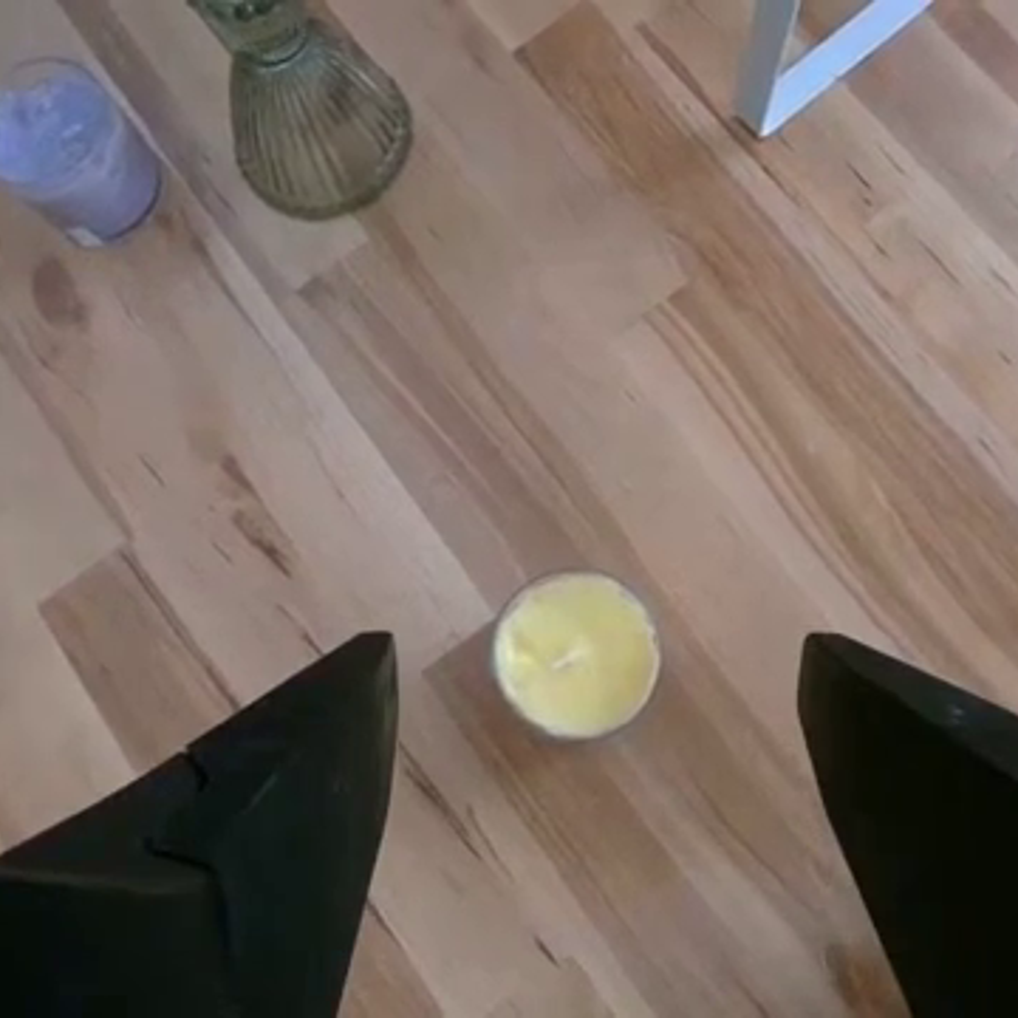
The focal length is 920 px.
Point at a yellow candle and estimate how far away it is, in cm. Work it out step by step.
Pixel: (578, 660)
Edge pixels: (493, 656), (657, 656)
Size in pixels = 657 − 493 = 164 px
Actual size ≈ 4.9 cm
Depth = focal length × actual size ÷ size in pixels = 920 × 4.9 ÷ 164 = 27.5 cm
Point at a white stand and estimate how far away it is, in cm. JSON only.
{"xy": [767, 86], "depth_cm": 31.5}
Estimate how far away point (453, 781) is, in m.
0.305
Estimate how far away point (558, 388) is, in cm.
32.9
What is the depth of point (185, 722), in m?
0.315
